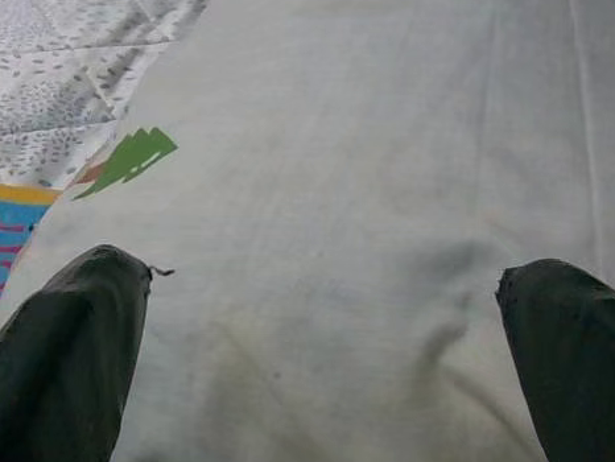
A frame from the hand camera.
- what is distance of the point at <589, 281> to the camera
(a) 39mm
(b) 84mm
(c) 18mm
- b
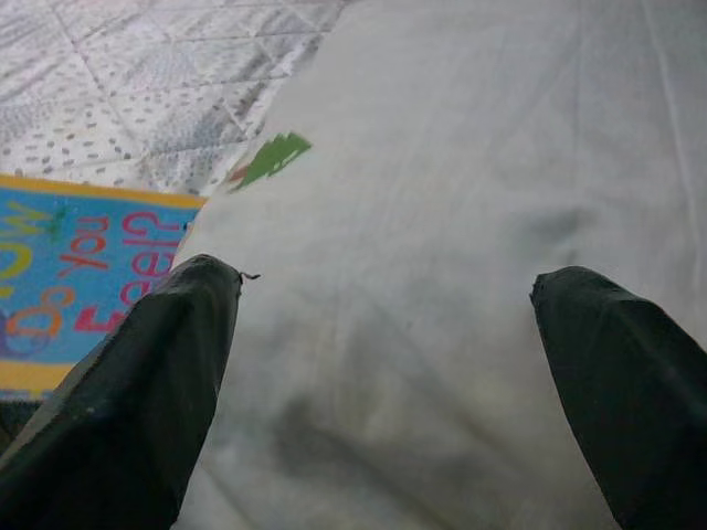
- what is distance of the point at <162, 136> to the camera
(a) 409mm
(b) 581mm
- a
